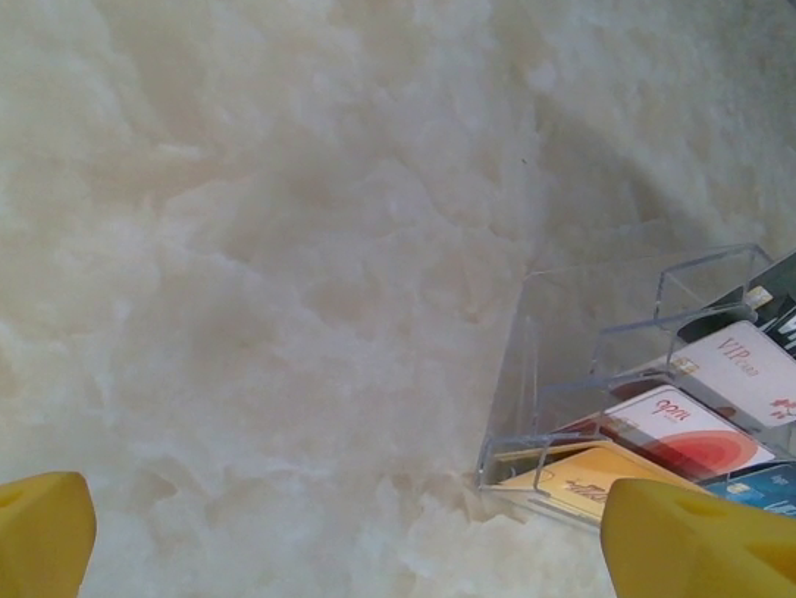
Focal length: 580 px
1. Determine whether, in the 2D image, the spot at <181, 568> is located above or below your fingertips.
Below.
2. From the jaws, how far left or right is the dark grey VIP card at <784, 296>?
14.8 cm to the right.
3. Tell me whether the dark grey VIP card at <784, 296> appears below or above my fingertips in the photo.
Above.
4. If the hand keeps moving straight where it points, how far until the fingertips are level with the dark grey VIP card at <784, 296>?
10.5 cm.
